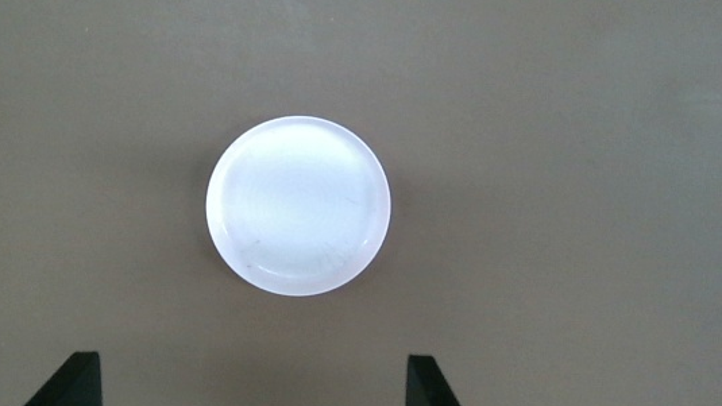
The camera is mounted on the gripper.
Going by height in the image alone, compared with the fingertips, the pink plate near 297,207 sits higher.
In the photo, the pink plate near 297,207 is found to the right of the gripper.
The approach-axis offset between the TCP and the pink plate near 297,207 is 36.9cm.
